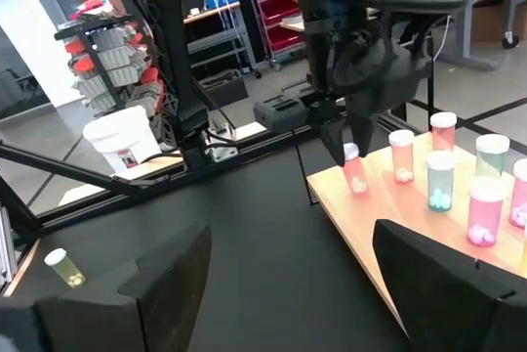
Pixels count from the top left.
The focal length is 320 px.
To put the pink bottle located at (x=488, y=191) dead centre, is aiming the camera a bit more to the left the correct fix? no
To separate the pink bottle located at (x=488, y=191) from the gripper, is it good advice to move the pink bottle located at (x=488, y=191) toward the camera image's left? no
